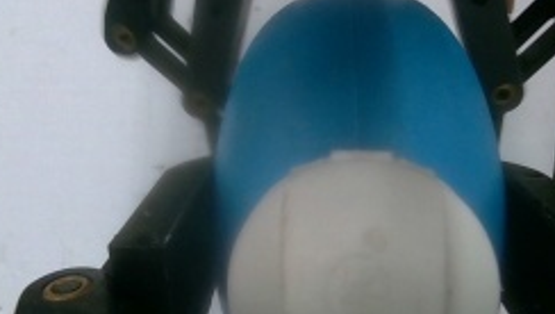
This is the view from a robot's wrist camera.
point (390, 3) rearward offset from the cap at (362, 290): 0.03 meters
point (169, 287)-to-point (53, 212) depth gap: 0.32 meters
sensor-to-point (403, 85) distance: 0.08 meters
